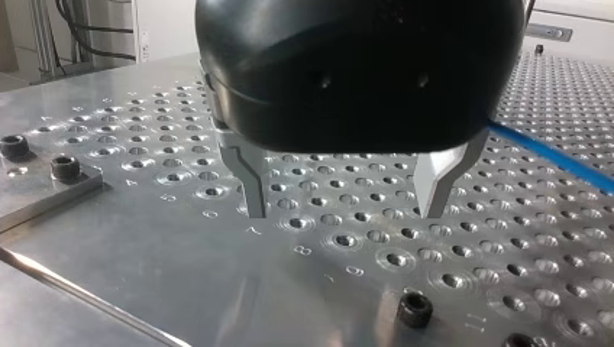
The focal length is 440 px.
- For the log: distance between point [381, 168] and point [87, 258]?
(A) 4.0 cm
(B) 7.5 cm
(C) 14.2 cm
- C
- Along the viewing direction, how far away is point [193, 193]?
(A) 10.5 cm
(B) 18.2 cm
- B
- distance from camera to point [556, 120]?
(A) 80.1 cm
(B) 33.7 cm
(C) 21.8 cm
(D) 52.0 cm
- B
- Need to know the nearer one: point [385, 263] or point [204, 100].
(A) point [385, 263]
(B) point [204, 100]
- A
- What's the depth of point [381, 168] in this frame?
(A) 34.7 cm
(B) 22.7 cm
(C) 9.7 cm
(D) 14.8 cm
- B
